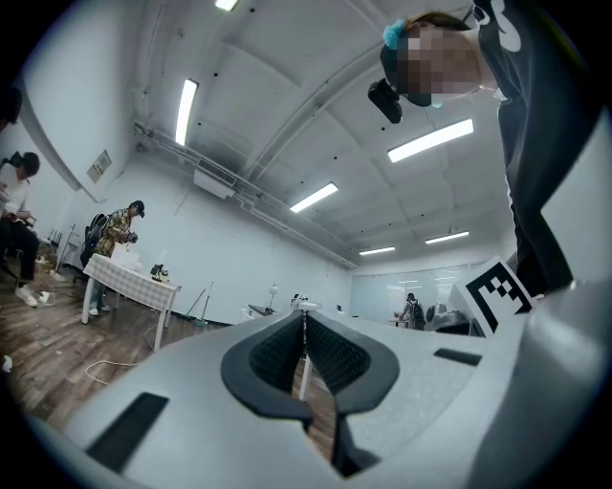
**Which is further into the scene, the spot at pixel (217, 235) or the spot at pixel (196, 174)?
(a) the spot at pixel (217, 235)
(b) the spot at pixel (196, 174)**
a

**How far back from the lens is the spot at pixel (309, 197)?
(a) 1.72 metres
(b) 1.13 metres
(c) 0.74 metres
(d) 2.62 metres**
d

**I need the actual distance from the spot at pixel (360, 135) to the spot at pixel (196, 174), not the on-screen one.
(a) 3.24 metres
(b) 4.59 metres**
a

